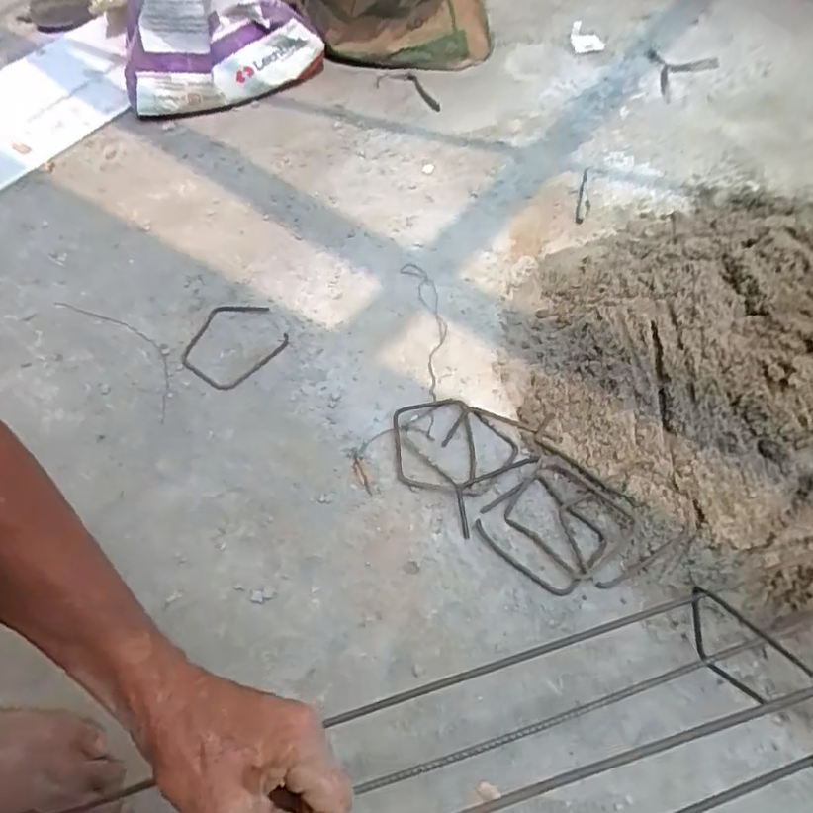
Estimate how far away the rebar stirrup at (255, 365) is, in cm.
65.6
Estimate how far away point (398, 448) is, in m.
0.559
